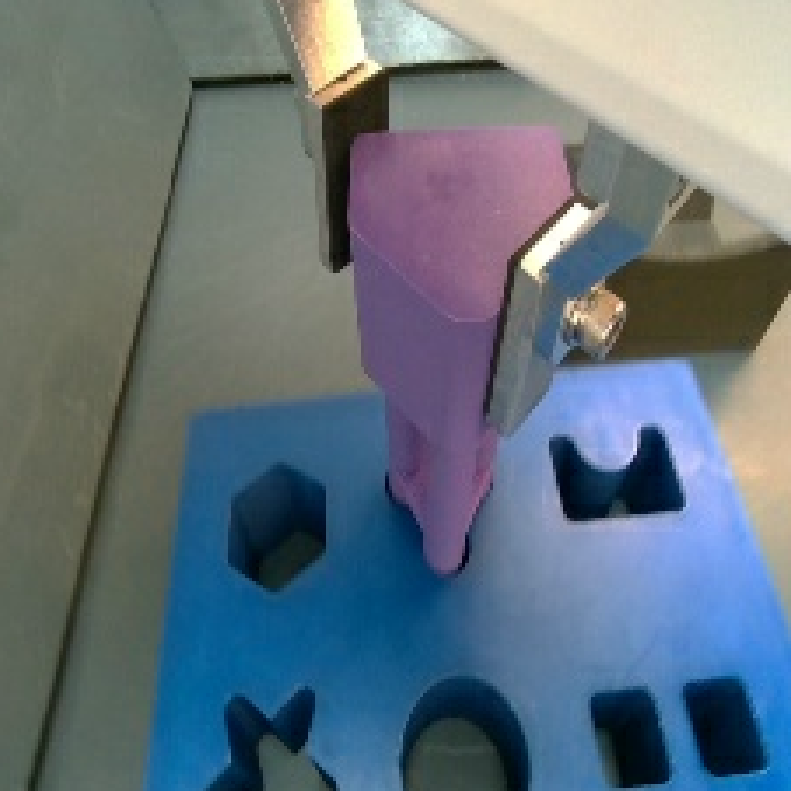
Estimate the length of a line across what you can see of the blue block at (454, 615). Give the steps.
Actual size ~ 22.5 cm
Endpoints: (169, 615), (778, 615)
Apparent size = 778 - 169 = 609 px
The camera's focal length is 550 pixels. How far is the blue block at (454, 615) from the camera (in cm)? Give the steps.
Distance from the camera = focal length * actual size / apparent size = 550 * 22.5 / 609 = 20.3 cm
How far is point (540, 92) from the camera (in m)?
0.43
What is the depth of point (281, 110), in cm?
42.8
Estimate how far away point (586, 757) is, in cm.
18.0
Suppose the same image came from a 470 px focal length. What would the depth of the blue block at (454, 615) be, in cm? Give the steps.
Distance from the camera = focal length * actual size / apparent size = 470 * 22.5 / 609 = 17.4 cm
